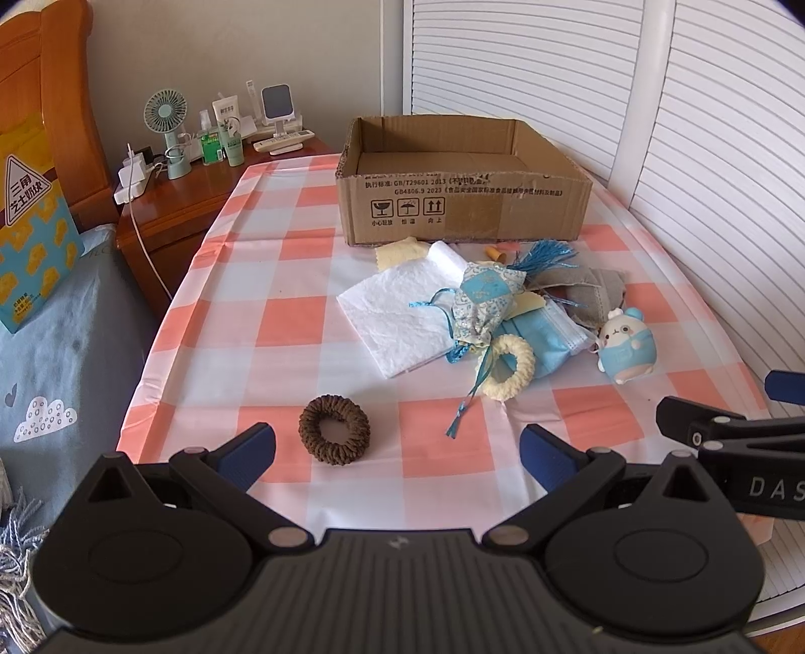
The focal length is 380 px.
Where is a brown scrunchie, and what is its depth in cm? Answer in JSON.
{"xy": [336, 407], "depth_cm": 23.2}
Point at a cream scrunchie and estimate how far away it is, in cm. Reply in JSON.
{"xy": [507, 343], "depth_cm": 24.7}
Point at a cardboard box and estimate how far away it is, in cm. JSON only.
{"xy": [428, 178], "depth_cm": 31.4}
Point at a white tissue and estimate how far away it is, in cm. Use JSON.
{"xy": [403, 337], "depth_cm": 28.0}
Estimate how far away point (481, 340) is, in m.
0.25
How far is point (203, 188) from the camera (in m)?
0.63
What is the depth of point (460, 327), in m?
0.26
